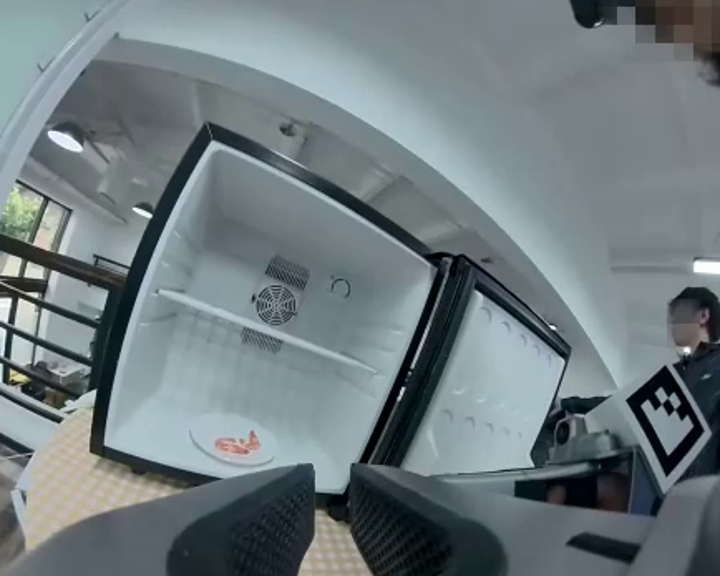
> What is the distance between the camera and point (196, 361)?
0.422 m
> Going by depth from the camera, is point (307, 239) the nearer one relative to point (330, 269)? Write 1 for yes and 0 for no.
1
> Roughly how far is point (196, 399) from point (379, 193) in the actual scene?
3.775 m
